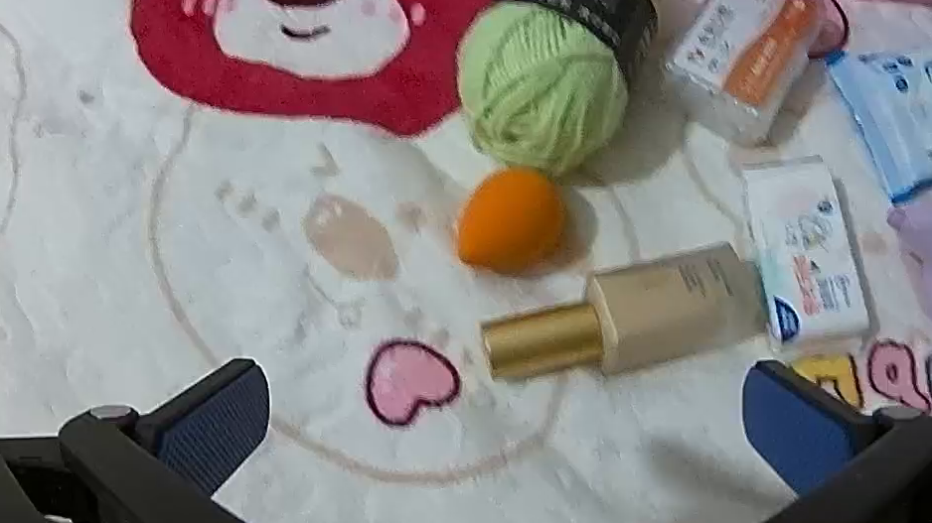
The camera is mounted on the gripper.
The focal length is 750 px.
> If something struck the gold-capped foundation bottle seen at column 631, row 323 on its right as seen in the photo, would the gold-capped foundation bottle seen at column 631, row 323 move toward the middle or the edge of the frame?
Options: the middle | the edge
the middle
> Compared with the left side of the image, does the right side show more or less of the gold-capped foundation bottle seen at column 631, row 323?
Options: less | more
more
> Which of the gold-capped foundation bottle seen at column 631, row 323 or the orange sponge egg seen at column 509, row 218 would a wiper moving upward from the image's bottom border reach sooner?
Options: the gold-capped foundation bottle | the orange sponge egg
the gold-capped foundation bottle
